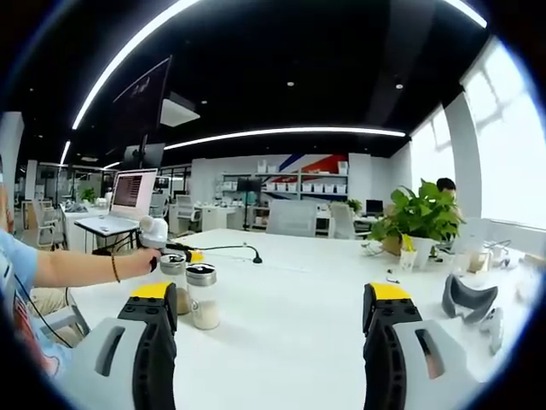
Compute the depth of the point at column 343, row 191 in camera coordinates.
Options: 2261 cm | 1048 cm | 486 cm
486 cm
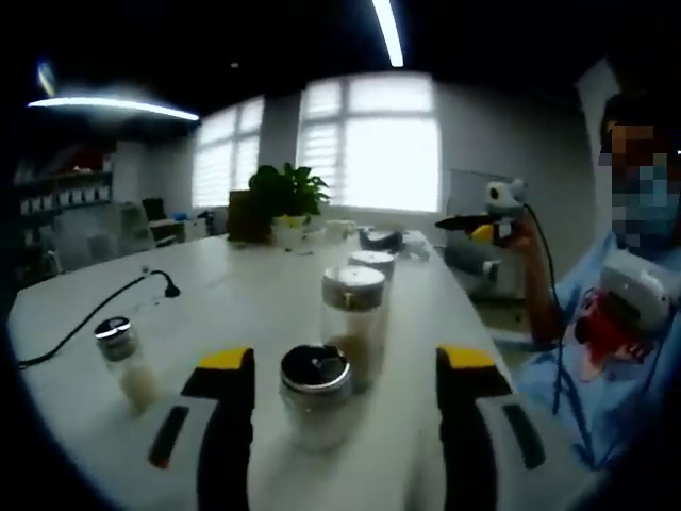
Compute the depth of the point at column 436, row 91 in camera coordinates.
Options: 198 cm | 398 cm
198 cm
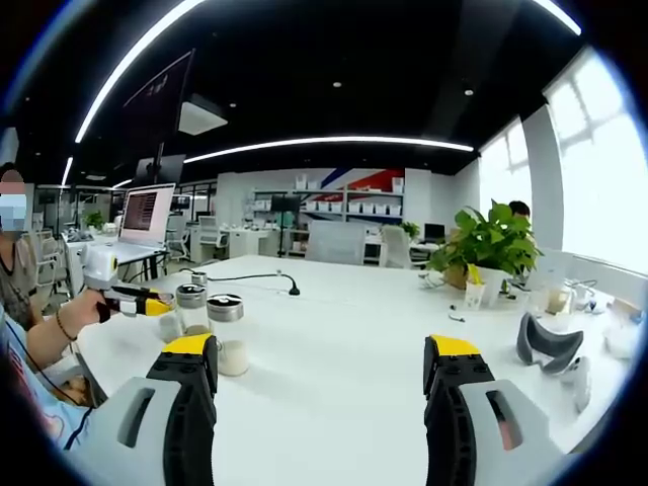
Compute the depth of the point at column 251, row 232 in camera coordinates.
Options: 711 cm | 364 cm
364 cm
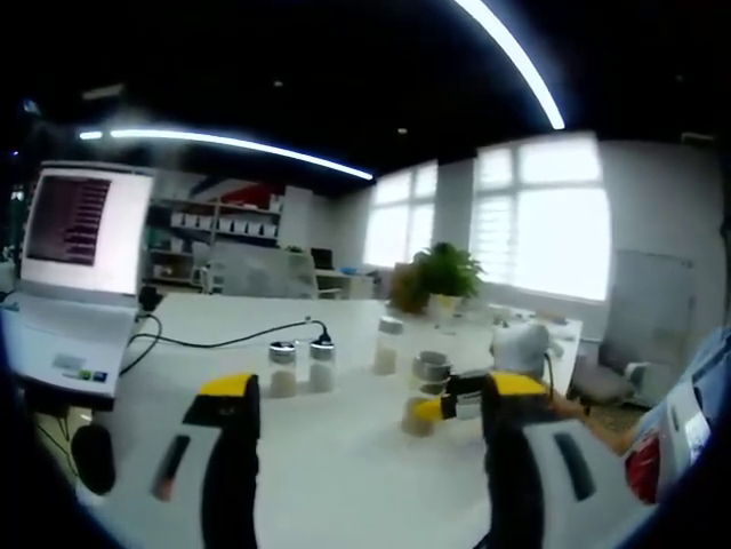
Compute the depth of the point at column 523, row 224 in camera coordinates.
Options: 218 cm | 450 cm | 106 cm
218 cm
